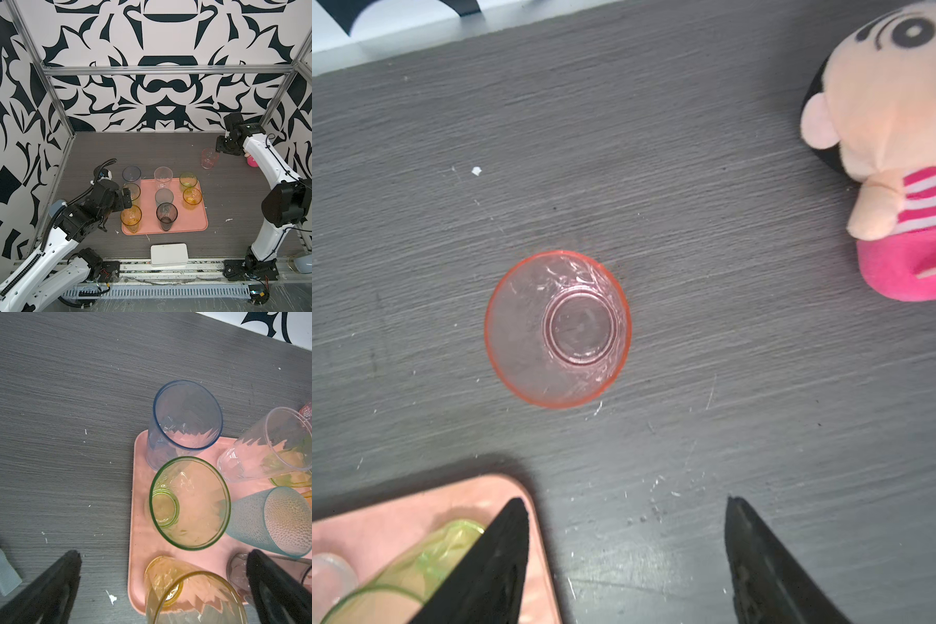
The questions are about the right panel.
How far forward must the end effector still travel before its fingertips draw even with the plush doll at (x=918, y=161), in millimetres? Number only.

175

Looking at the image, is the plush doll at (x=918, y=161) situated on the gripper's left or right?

right

